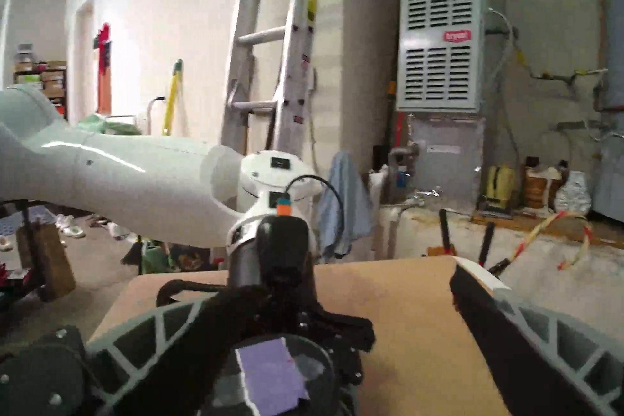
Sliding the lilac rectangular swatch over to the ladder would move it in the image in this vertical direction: up.
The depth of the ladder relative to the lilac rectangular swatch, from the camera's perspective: farther.
